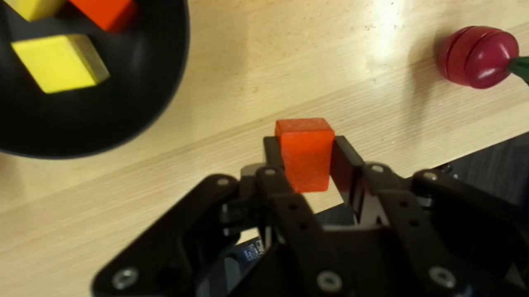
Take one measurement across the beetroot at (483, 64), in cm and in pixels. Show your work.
Actual size: about 5.2 cm
Edges: (483, 26), (483, 88)
Apparent size = 88 - 26 = 62 px
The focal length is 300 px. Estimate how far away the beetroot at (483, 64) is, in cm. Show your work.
Distance from the camera = focal length * actual size / apparent size = 300 * 5.2 / 62 = 25.2 cm
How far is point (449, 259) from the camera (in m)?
0.074
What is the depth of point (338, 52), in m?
0.288
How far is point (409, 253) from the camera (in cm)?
7.6
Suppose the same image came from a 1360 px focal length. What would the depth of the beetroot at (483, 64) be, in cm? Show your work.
Distance from the camera = focal length * actual size / apparent size = 1360 * 5.2 / 62 = 114.1 cm
